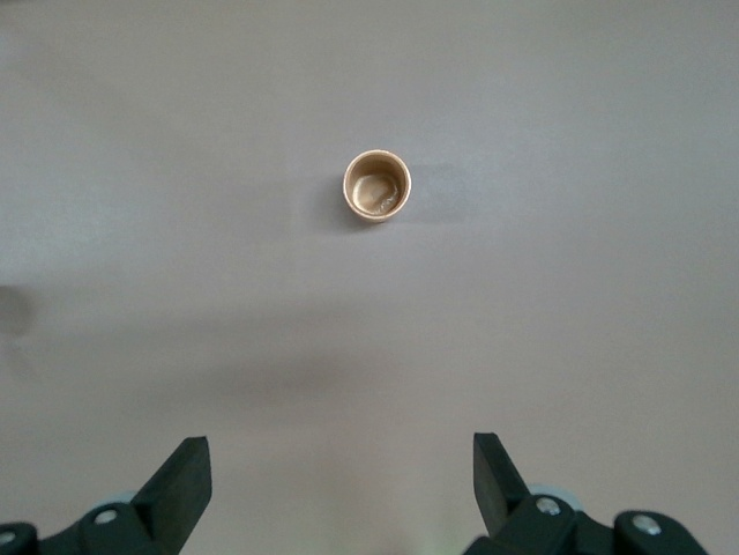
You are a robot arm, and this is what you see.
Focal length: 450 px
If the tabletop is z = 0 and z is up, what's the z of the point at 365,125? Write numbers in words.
Zero centimetres

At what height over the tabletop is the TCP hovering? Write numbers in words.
Fifty centimetres

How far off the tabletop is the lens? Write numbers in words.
Sixty-six centimetres

